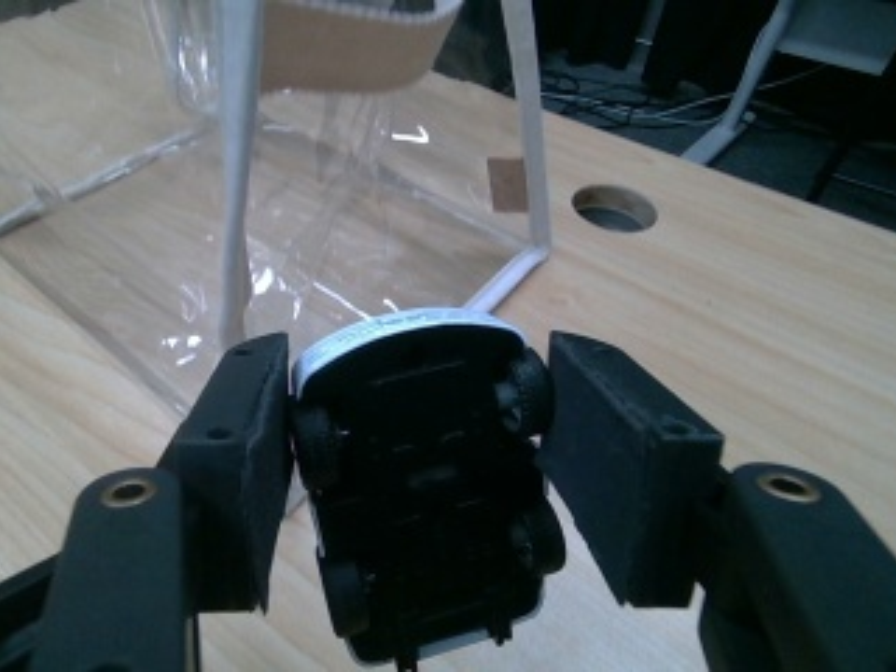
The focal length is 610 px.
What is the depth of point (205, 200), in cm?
35.8
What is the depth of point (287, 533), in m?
0.219
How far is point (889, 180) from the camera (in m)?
1.601
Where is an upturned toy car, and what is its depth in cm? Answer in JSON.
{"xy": [424, 477], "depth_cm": 9.5}
